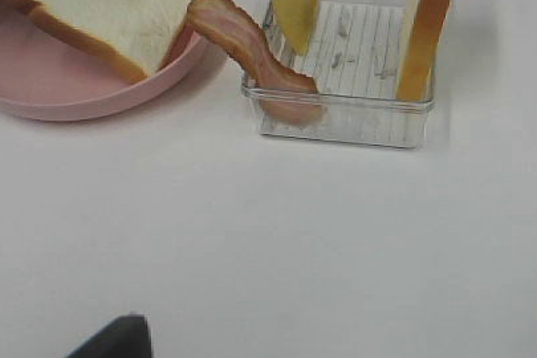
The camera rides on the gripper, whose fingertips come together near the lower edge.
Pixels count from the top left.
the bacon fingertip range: 36.5 cm.
